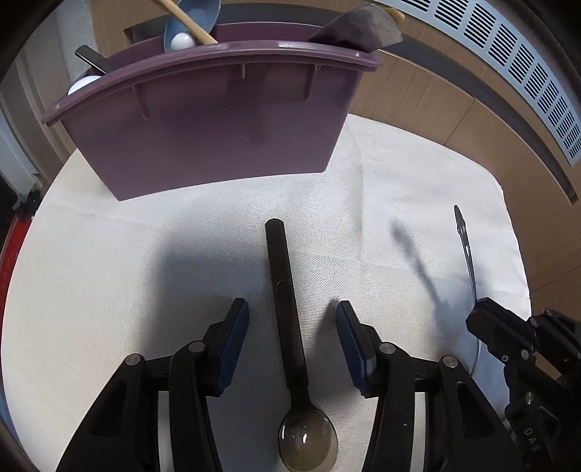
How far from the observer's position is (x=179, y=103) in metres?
0.087

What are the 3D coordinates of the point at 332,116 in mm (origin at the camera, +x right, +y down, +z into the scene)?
(25, -80, 120)

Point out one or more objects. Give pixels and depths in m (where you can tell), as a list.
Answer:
- purple plastic utensil bin (217, 120): 0.106 m
- wooden stick-like handle (183, 20)
- blue-grey spoon bowl (203, 14)
- long black handle (286, 320): 0.118 m

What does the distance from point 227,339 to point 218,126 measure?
0.363ft

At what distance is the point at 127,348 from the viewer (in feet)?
0.323

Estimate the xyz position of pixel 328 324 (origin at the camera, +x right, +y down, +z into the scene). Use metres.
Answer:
(0.021, 0.045, 0.123)

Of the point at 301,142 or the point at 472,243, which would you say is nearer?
the point at 301,142

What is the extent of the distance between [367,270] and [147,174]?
0.539ft

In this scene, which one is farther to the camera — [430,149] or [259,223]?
[430,149]

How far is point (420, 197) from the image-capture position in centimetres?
17.7

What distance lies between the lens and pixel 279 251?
5.38 inches

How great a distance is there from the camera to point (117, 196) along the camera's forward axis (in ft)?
0.440

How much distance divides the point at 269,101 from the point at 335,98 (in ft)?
0.125

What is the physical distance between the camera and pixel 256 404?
0.098m

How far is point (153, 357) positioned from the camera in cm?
10.0

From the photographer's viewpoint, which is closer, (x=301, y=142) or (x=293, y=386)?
(x=293, y=386)

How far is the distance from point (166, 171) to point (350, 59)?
0.132 m

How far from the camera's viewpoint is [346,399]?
0.339ft
